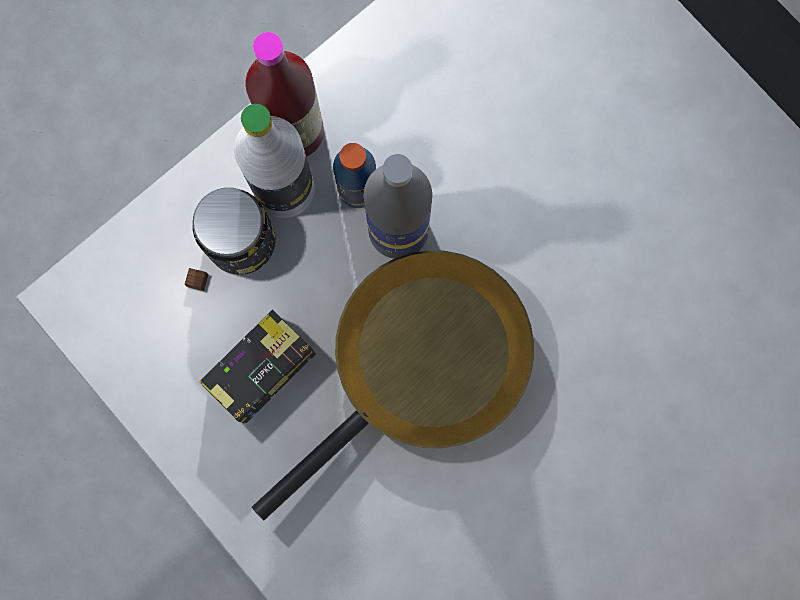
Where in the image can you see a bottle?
(353, 173)

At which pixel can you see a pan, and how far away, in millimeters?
(424, 358), 1456 millimeters

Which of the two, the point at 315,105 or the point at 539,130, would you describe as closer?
the point at 315,105

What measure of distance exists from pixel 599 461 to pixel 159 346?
561mm

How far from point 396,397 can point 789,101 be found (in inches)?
24.23

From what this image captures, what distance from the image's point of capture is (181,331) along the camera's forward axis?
4.809 ft

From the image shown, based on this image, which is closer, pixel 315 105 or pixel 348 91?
pixel 315 105

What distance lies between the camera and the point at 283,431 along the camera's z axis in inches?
56.99

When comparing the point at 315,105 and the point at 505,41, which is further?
the point at 505,41

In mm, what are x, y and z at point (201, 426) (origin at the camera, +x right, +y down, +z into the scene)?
(-244, 156, 1449)

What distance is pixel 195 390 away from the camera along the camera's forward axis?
1455 mm

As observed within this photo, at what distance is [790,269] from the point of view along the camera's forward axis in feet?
4.843

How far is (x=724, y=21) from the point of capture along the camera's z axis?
1.467 metres

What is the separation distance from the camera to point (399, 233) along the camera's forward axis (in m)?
1.321

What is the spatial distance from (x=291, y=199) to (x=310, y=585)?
18.31 inches

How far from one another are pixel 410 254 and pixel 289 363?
19.9cm

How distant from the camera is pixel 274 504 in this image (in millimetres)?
1366

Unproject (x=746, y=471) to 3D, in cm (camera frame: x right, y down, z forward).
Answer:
(42.4, 21.0, 144.0)

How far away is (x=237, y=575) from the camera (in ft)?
7.297
